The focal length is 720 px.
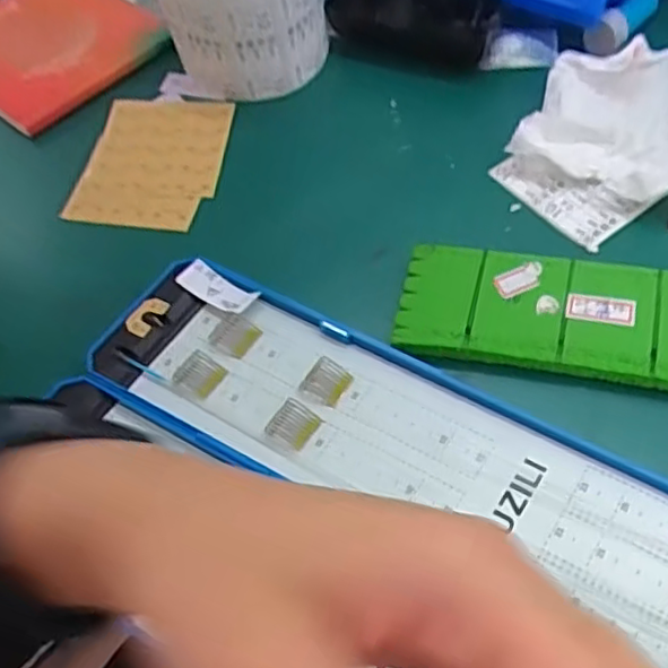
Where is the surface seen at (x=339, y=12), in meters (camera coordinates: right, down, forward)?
(0.011, -0.203, 0.526)

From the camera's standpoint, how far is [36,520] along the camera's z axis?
0.520ft

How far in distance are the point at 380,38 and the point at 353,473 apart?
319 millimetres

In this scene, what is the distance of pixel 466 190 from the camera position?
0.439 m

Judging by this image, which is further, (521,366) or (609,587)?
(521,366)

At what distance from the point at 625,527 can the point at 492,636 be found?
216 millimetres

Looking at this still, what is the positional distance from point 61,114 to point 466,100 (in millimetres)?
262

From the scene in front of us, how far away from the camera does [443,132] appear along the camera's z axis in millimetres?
473

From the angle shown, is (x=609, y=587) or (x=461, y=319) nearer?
(x=609, y=587)

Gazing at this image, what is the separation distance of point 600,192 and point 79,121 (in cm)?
34.2

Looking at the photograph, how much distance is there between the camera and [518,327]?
1.183 ft

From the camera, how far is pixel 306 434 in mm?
346

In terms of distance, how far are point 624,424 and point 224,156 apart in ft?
0.978

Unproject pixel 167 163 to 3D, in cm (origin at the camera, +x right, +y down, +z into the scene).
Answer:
(-9.6, -9.7, 48.6)

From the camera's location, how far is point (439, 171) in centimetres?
45.0

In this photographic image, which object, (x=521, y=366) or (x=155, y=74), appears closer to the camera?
(x=521, y=366)

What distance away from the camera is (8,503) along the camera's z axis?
16.4 centimetres

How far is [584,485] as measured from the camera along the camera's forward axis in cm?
30.8

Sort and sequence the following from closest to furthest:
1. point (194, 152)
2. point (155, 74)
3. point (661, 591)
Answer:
point (661, 591) → point (194, 152) → point (155, 74)

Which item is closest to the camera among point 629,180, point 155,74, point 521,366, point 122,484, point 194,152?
point 122,484

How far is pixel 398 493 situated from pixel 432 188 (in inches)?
7.83

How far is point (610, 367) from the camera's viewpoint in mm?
339

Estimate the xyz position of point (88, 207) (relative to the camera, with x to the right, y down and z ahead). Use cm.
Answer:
(-13.9, -6.8, 47.2)
